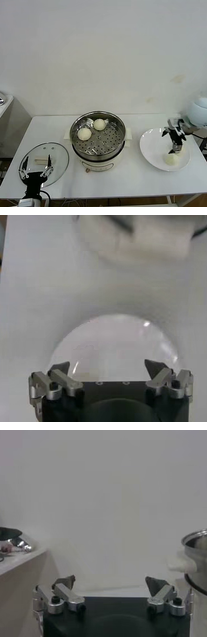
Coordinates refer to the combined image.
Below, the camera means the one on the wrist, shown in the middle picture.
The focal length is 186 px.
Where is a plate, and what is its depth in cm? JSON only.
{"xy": [115, 341], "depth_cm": 41.9}
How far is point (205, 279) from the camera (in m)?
0.476
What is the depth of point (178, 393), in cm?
14.7
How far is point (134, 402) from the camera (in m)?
0.137
